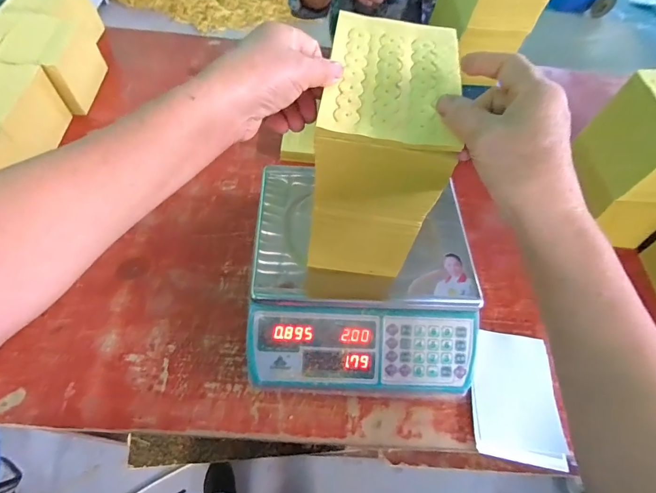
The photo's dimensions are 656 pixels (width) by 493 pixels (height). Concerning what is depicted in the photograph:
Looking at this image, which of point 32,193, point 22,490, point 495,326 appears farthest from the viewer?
point 22,490

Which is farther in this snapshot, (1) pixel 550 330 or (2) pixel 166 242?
(2) pixel 166 242

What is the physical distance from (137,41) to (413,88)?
93.0 centimetres

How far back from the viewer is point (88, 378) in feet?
1.536

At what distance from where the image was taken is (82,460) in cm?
113.7

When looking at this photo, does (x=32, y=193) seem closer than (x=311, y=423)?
Yes

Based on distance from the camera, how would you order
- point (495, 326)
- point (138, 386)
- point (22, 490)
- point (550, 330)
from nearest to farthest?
point (550, 330)
point (138, 386)
point (495, 326)
point (22, 490)

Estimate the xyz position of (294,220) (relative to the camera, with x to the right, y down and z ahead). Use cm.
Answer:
(-4.8, -3.7, 50.9)

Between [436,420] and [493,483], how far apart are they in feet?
3.377

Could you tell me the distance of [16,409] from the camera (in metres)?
0.443

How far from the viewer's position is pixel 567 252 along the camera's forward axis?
239 mm

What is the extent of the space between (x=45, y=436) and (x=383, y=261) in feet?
4.285

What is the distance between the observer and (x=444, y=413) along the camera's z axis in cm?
50.0

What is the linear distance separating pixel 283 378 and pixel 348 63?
0.364 m

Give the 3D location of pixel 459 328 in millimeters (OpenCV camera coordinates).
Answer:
(169, 106, 484)

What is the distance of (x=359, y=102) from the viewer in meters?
0.309

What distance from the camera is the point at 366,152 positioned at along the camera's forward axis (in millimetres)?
303

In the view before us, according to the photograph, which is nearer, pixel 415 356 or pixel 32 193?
pixel 32 193

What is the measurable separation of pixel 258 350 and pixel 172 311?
0.164m

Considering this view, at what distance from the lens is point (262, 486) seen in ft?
3.834

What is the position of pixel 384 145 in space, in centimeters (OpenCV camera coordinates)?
(4.4, -8.1, 29.3)

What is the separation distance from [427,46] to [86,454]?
147.2cm

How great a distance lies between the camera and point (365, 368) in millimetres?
473
